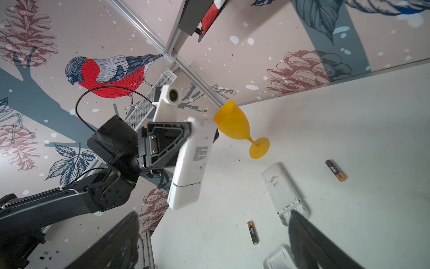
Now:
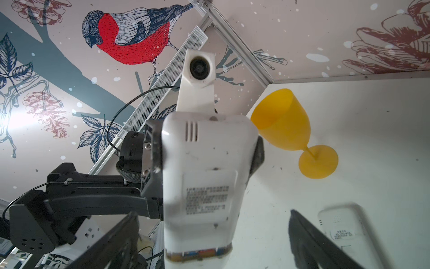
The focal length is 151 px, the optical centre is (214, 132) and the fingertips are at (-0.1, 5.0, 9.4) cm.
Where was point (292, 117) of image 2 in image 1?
[235, 116]
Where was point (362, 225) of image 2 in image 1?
[282, 169]
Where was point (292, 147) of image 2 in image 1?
[240, 136]
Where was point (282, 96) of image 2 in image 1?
[228, 104]
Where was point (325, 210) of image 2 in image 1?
[265, 170]
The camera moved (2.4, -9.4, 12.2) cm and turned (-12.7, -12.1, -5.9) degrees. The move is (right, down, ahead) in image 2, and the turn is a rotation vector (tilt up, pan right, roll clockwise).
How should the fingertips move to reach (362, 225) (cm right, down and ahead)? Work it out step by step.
Match in image 1: (282, 169)
Lens distortion: small
Corrected for the turn = (282, 169) rotated by (12.7, 12.1, 5.9) degrees = (319, 146)
Shift in y = 146 − 225 = -79 px
Pixels from centre = 146 − 132 = 14 px
Depth = (focal length × move down − pixels from centre × move ahead) / shift = (151 × (-9.4) − 14 × 12.2) / (-79) = (-1419.4 − 170.8) / (-79) = -1590.2 / (-79) = 20.1 cm
Right of the camera ≈ 19.8 cm
Down from the camera ≈ 11.6 cm
From the fingertips = (right, down, depth) − fingertips = (19.8, 11.6, 20.1) − (-0.1, 5.0, 9.4) = (19.9, 6.6, 10.7) cm
Between the fingers? no
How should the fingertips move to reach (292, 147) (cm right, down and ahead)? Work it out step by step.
Match in image 1: (240, 136)
Lens distortion: small
Corrected for the turn = (240, 136) rotated by (12.7, 12.1, 5.9) degrees = (277, 106)
Shift in y = 106 − 147 = -41 px
Pixels from centre = 106 − 132 = -26 px
Depth = (focal length × move down − pixels from centre × move ahead) / shift = (151 × (-9.4) − (-26) × 12.2) / (-41) = (-1419.4 − (-317.2)) / (-41) = -1102.2 / (-41) = 26.9 cm
Right of the camera = (x − centre x) × depth / focal length = (292 − 214) × 26.9 / 151 = 13.9 cm
Down from the camera = (y − centre y) × depth / focal length = (147 − 132) × 26.9 / 151 = 2.7 cm
From the fingertips = (right, down, depth) − fingertips = (13.9, 2.7, 26.9) − (-0.1, 5.0, 9.4) = (14.0, -2.3, 17.5) cm
Between the fingers? no
